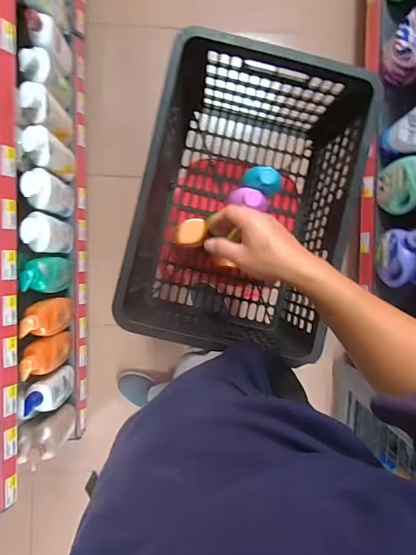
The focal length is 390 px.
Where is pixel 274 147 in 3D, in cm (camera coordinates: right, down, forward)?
(15.2, -29.8, 89.0)

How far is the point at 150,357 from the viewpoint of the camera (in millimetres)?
1465

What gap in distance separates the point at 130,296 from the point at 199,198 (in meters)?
0.274

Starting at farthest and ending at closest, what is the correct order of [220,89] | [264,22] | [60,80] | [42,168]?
[264,22] → [60,80] → [42,168] → [220,89]

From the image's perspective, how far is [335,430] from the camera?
386mm

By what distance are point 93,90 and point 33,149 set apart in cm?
56.0

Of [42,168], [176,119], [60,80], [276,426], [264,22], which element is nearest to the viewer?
[276,426]

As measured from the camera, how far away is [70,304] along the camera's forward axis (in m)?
1.165

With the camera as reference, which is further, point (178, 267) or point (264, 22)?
point (264, 22)

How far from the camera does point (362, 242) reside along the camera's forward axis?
127.0 centimetres

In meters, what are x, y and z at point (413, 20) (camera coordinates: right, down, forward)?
(0.551, -0.690, 1.040)

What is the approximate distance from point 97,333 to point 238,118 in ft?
3.610

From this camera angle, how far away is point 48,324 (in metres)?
1.034

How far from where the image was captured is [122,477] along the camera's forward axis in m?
0.389

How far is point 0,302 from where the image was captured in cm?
83.4

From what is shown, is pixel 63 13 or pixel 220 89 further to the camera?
pixel 63 13

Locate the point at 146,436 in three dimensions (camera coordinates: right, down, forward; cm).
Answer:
(-6.7, 17.5, 43.0)

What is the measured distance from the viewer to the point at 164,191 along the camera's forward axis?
0.885 meters

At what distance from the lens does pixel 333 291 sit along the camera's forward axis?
0.418 metres

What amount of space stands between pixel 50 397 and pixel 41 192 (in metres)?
0.541

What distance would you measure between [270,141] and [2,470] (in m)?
0.943

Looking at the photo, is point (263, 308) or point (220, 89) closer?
point (220, 89)

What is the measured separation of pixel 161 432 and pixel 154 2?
164.2 centimetres
